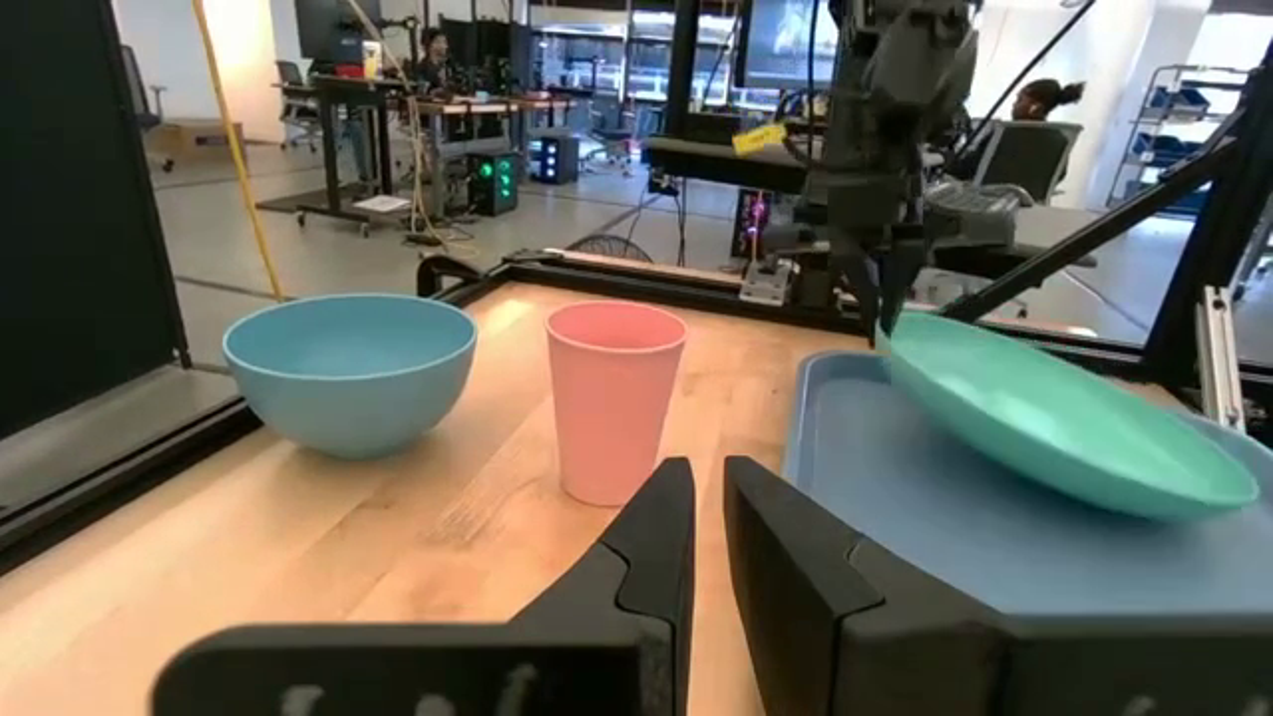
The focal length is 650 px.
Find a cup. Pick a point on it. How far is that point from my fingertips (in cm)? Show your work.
Where the fingertips would meet: pixel (701, 477), depth ≈ 11.0 cm
Cup: pixel (607, 400), depth ≈ 34.9 cm
Forward = object depth - fingertip depth = 34.9 - 11.0 = 23.9 cm
Right of the fingertips ≈ -2.9 cm
Down from the fingertips ≈ 0.0 cm
Straight-line distance = √(forward² + right² + down²) = √(23.9² + (-2.9)² + 0.0²) = 24.1 cm
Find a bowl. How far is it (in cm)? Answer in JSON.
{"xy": [351, 360], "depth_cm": 45.5}
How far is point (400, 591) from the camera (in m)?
0.310
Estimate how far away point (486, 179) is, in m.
4.390
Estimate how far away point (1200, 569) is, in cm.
38.2
